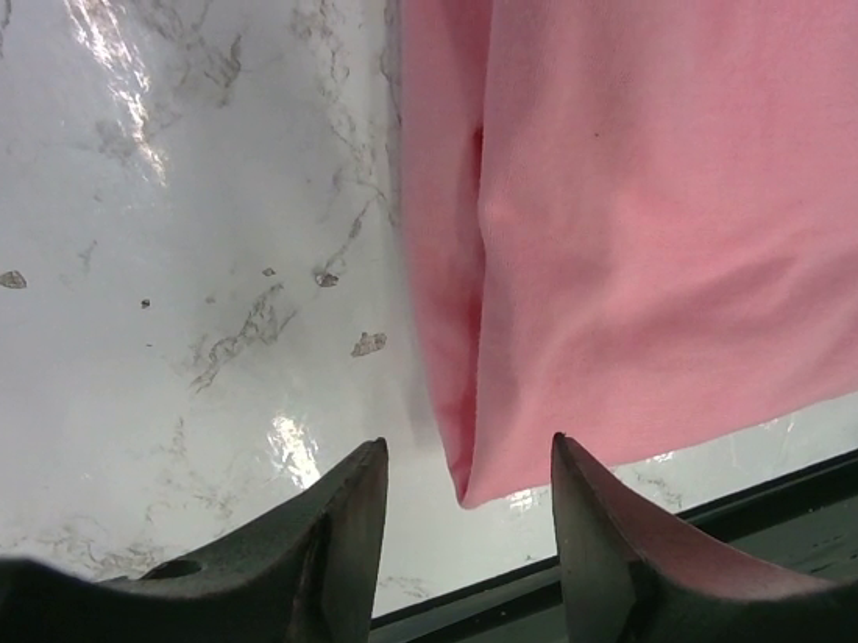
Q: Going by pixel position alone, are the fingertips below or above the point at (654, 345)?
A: In the picture, the fingertips are below the point at (654, 345).
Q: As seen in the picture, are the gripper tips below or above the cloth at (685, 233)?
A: In the picture, the gripper tips are below the cloth at (685, 233).
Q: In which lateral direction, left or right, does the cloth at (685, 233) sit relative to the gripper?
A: Looks like right.
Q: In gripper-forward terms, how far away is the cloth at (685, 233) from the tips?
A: Looks like 0.053 m.
